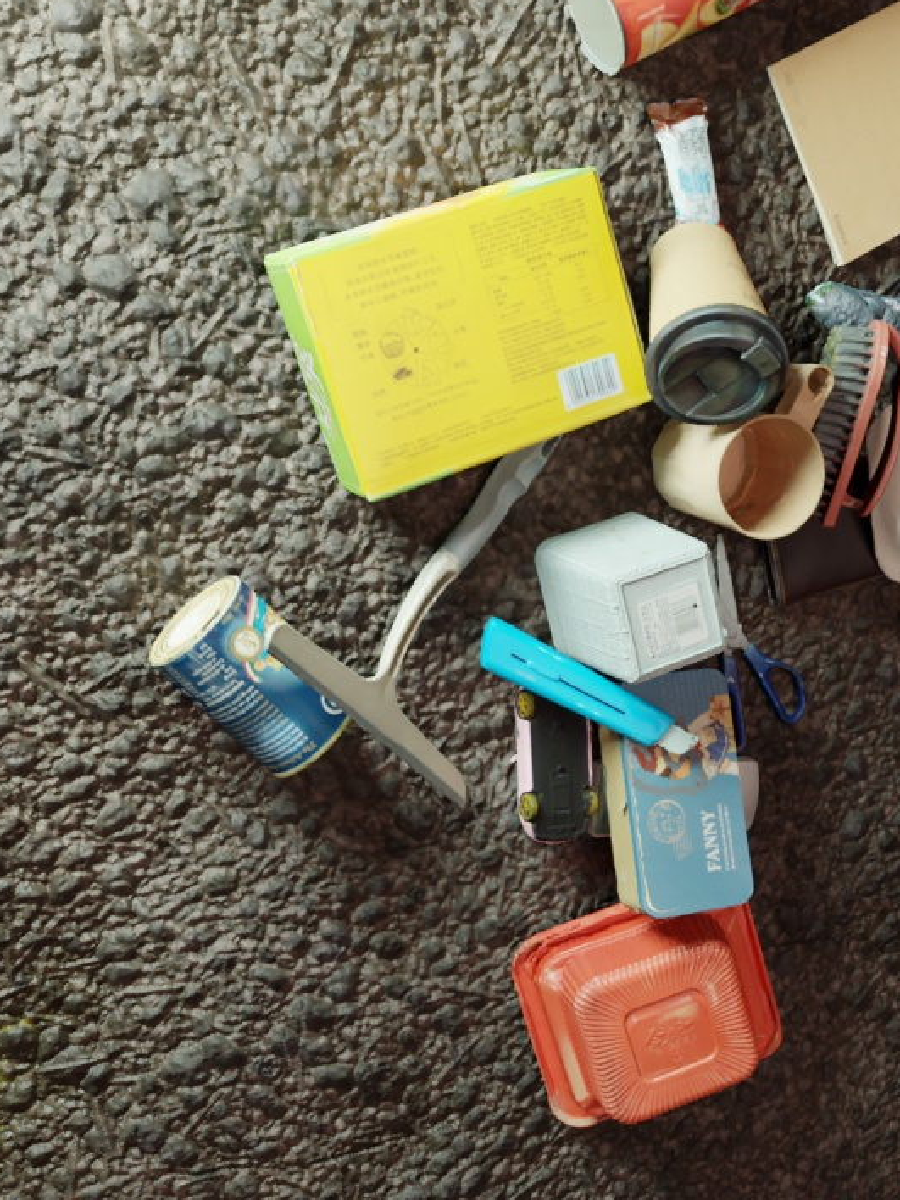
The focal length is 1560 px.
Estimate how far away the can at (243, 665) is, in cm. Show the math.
Opposite edges: (179, 608), (332, 744)
True size ≈ 12.7 cm
Apparent size = √((332 − 179)² + (744 − 608)²) = 205 px
Depth = focal length × true size ÷ apparent size = 1560 × 12.7 ÷ 205 = 96.6 cm
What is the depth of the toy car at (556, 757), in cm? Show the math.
Opposite edges: (544, 698), (549, 844)
True size ≈ 10.2 cm
Apparent size = √((549 − 544)² + (844 − 698)²) = 146 px
Depth = focal length × true size ÷ apparent size = 1560 × 10.2 ÷ 146 = 109.0 cm
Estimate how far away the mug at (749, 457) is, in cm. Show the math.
Opposite edges: (651, 454), (823, 455)
True size ≈ 11.8 cm
Apparent size = √((823 − 651)² + (455 − 454)²) = 172 px
Depth = focal length × true size ÷ apparent size = 1560 × 11.8 ÷ 172 = 107.0 cm
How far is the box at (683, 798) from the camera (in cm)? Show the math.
Opposite edges: (661, 676), (689, 915)
True size ≈ 16.9 cm
Apparent size = √((689 − 661)² + (915 − 676)²) = 241 px
Depth = focal length × true size ÷ apparent size = 1560 × 16.9 ÷ 241 = 109.4 cm
